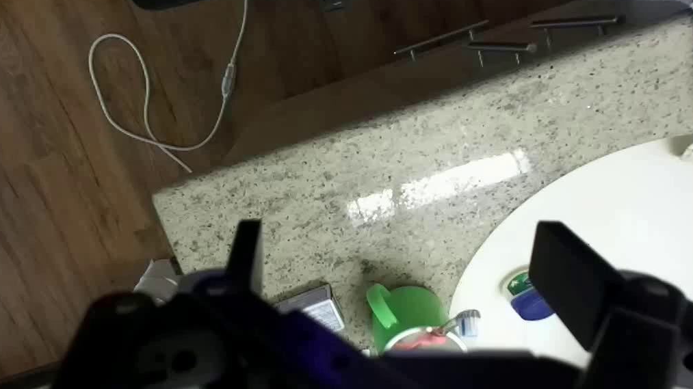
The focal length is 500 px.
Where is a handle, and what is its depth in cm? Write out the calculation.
Location: (377, 293)
Endpoints: (373, 284), (390, 326)
Size in pixels = sqrt((390 - 373)^2 + (326 - 284)^2) = 45 px
True size: about 3.8 cm
Distance from the camera = focal length * true size / size in pixels = 500 * 3.8 / 45 = 42.2 cm
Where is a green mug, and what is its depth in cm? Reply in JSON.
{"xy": [408, 310], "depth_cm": 44.3}
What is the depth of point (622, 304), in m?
0.108
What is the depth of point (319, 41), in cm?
119.7
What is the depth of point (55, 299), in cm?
137.6
